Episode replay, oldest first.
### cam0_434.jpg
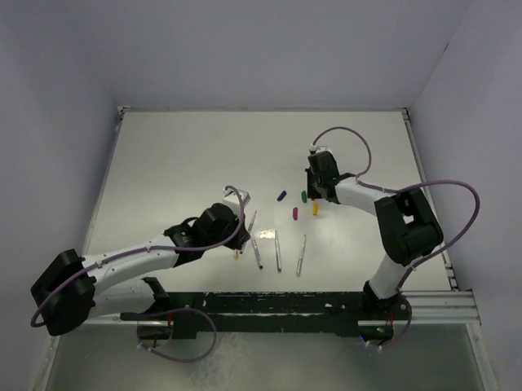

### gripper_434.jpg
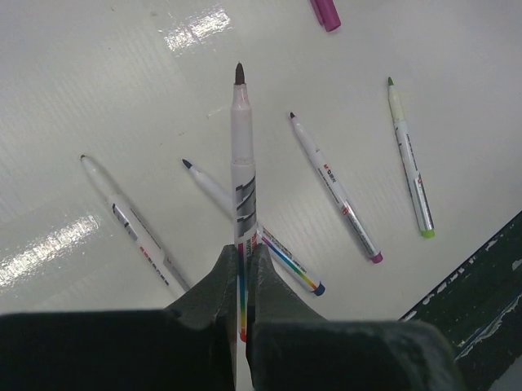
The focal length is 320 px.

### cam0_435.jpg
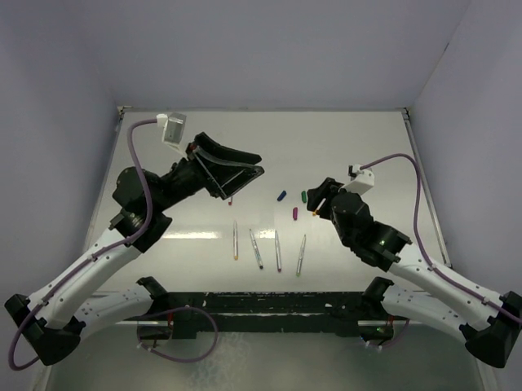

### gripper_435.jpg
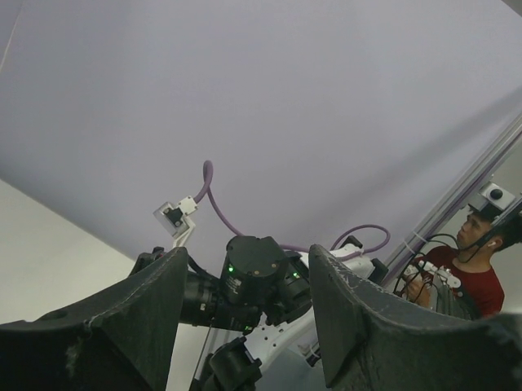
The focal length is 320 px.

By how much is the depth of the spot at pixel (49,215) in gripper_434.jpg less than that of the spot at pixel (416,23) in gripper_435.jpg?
44.1 centimetres

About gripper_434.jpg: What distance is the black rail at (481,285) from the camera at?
28.9 centimetres

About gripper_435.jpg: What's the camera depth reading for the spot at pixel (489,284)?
122.5 centimetres

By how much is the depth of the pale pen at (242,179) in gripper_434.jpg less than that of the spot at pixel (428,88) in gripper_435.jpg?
53.6 centimetres

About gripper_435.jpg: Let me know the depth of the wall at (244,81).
69.4 centimetres

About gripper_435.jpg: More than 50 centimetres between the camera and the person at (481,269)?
yes

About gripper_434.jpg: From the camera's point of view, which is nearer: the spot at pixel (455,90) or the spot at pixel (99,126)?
the spot at pixel (99,126)

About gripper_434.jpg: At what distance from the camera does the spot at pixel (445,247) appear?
27.6 centimetres

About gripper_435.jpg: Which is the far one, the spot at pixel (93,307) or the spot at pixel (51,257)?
the spot at pixel (51,257)

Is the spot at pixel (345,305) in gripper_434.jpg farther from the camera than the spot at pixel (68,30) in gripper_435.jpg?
no

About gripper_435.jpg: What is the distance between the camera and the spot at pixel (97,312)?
7.4 centimetres

